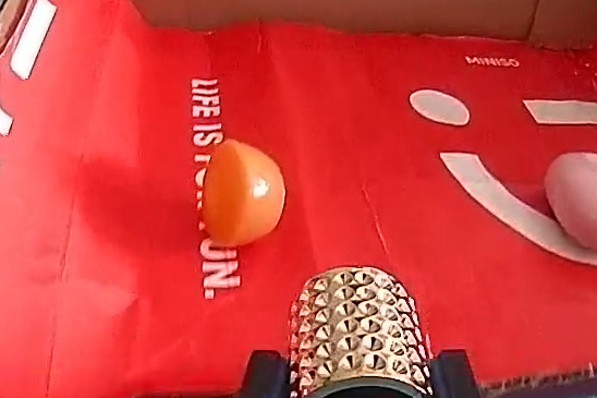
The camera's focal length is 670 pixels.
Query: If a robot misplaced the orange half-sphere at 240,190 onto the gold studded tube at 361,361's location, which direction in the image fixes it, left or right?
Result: left
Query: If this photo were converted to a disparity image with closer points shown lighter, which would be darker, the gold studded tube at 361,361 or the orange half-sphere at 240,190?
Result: the orange half-sphere
